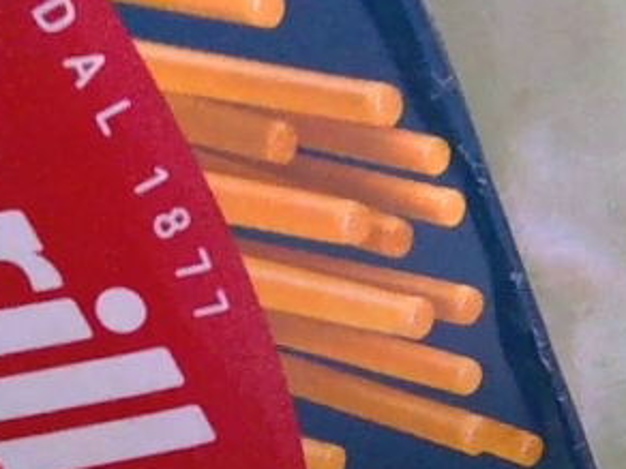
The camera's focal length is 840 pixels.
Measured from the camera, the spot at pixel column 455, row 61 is 10 centimetres away.
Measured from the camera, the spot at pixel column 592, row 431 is 11 centimetres away.
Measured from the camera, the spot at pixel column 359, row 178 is 7 centimetres away.
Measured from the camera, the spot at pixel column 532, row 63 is 10 centimetres away.
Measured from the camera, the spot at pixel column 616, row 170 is 10 centimetres away.
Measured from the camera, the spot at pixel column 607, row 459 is 11 centimetres away.
